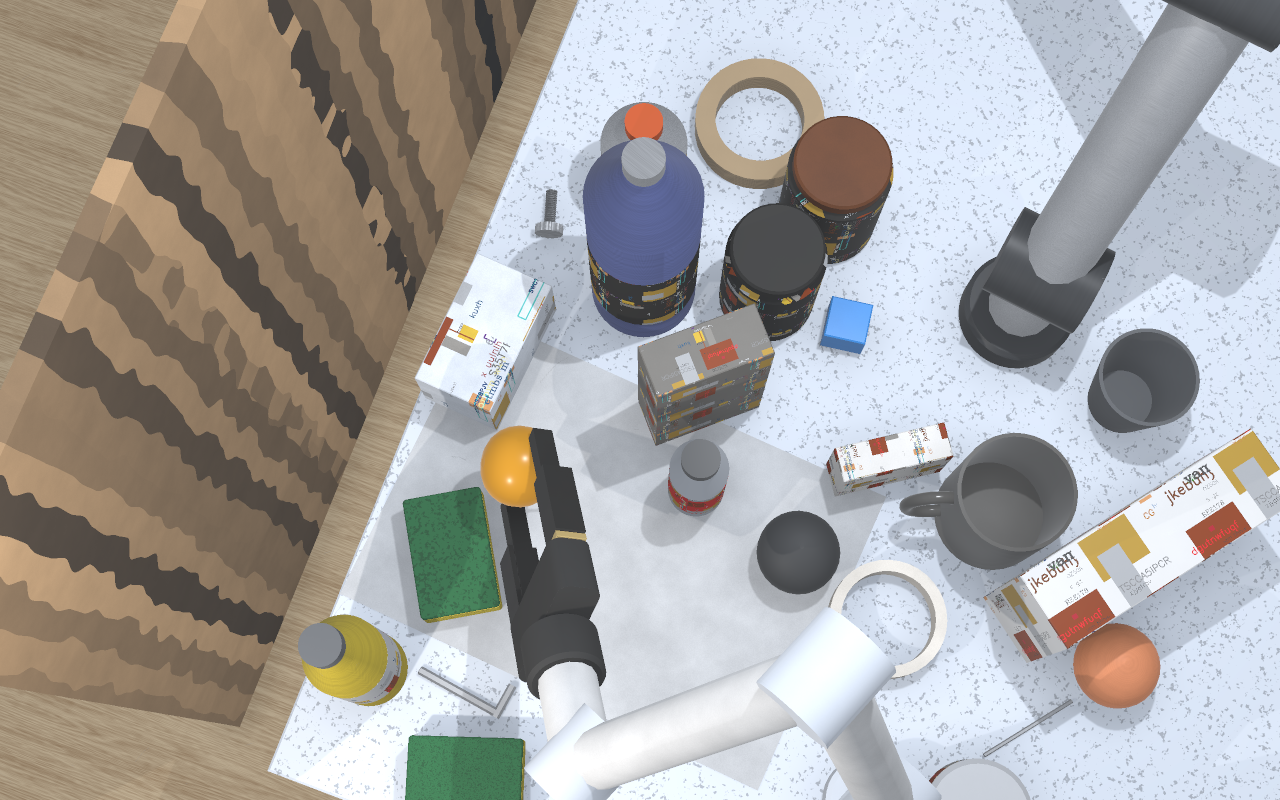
depth of the ball at pixel column 798, row 552
Round it. Answer: Around 1.4m.
Depth of the bolt at pixel column 549, row 219 from the viewer? Round it. Answer: Around 1.5m.
What's the z-distance of the jar at pixel column 840, row 181 from the camera? Round it. Answer: Around 1.4m.
